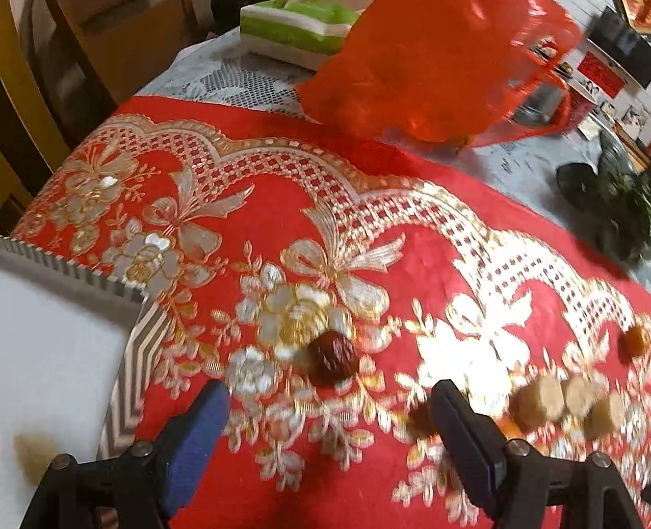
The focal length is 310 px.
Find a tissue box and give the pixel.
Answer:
[302,24]

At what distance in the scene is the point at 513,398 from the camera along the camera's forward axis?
0.520ft

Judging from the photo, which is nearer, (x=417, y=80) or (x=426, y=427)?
(x=426, y=427)

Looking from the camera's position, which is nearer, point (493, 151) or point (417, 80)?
point (417, 80)

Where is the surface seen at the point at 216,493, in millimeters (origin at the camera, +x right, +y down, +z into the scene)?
(-56, 113, 119)

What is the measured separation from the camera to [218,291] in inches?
6.80

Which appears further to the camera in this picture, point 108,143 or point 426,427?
point 108,143

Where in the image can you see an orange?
(637,339)

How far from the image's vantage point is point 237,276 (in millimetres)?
178

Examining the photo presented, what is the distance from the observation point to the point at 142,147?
0.226m

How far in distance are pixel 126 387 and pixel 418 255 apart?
0.607 ft

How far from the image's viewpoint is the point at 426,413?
15.1 centimetres

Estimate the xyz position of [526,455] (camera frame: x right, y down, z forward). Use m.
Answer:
(0.054, 0.050, 0.059)

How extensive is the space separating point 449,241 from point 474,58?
0.433 ft

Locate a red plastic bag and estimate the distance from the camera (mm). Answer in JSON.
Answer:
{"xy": [435, 52], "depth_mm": 172}

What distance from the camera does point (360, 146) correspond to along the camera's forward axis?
24.5cm

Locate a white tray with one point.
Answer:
[28,322]

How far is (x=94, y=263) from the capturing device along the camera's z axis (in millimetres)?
171

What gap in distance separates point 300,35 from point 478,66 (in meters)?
0.206

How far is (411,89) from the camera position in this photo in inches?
7.80

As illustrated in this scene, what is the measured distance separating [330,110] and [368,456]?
24.6 cm

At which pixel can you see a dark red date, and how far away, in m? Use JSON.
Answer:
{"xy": [333, 359], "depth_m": 0.146}
